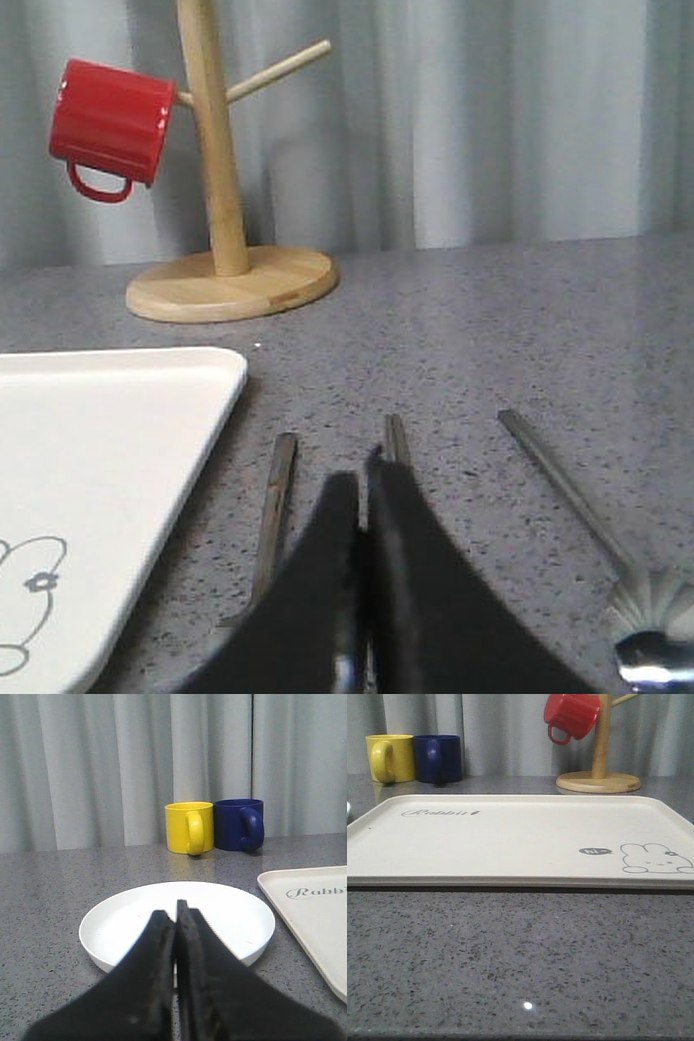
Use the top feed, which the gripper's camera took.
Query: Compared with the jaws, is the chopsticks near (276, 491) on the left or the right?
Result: left
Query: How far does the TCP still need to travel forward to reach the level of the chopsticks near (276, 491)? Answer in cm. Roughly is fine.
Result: about 19 centimetres
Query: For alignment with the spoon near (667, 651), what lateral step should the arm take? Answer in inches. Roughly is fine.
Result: 3 inches right
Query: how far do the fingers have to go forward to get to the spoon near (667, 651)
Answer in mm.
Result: about 90 millimetres
